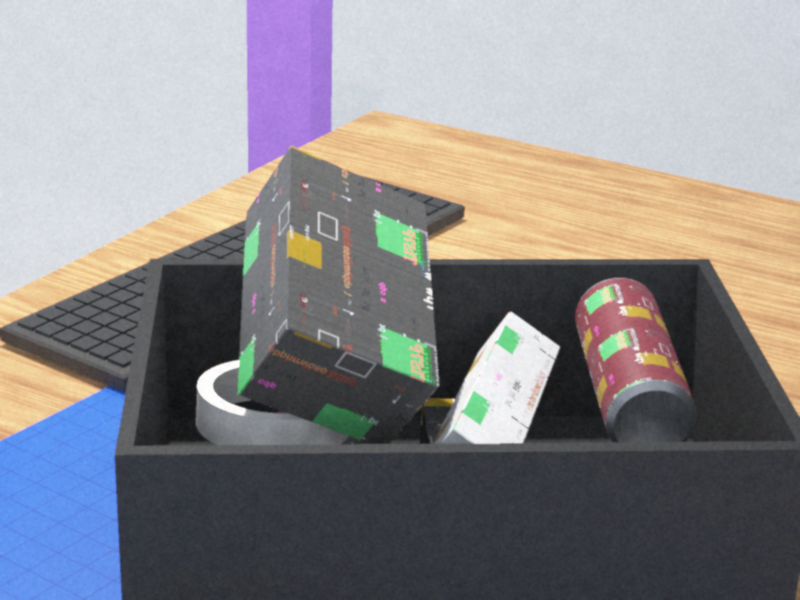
Q1. closest to cam between the point at (187,198) and the box seen at (501,387)?
[A] the point at (187,198)
[B] the box seen at (501,387)
A1. [B]

Q2. Compare the point at (25,266) with the point at (734,404): which one is closer to the camera?
[A] the point at (25,266)
[B] the point at (734,404)
A2. [B]

Q3. Could you estimate how far the can seen at (634,364) is from the camera?
[A] 207.0 centimeters
[B] 142.2 centimeters
[C] 97.6 centimeters
A3. [C]

Q4. For this image, determine the depth of the point at (403,550).
[A] 92.4 centimeters
[B] 180.8 centimeters
A4. [A]

Q5. Can you tell how far the point at (260,323) is from the camera?
[A] 95.8 centimeters
[B] 139.5 centimeters
A5. [A]

Q6. Any idea how far the box seen at (501,387) is from the point at (431,423)?
[A] 4.4 centimeters
[B] 7.1 centimeters
[C] 11.6 centimeters
A6. [B]

